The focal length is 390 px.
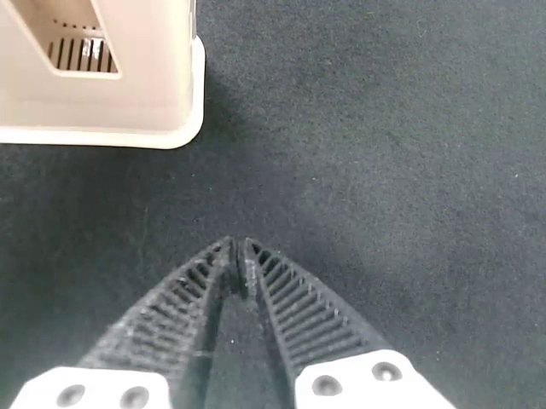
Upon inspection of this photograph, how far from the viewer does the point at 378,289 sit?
0.581ft

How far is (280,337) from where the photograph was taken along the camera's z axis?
0.301 feet

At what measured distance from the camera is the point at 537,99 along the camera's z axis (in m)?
0.220

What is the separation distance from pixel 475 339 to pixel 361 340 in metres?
0.117

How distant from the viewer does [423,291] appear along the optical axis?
180mm

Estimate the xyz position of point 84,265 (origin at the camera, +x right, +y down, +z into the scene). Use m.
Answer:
(-0.077, 0.028, 0.163)

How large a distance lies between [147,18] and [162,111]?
0.160 feet

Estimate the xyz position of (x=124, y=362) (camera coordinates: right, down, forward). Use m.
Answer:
(-0.031, 0.035, 0.083)

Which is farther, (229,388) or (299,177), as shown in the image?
(299,177)

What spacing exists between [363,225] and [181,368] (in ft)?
0.404

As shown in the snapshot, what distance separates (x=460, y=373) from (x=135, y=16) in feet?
0.617

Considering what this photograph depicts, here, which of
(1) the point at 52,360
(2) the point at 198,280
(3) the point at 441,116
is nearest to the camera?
(2) the point at 198,280

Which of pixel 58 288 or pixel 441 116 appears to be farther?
pixel 441 116

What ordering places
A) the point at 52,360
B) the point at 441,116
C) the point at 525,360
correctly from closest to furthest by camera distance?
the point at 52,360 < the point at 525,360 < the point at 441,116

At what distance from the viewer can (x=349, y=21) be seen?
0.714 feet

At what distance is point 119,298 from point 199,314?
80 mm

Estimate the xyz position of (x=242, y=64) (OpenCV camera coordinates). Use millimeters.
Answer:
(-13, -70, 201)

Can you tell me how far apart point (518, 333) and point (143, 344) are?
174mm

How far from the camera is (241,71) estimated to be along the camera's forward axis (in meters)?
0.199

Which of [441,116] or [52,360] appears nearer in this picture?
[52,360]

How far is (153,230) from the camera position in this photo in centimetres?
17.0

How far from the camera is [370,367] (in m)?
0.081

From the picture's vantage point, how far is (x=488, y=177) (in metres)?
0.201
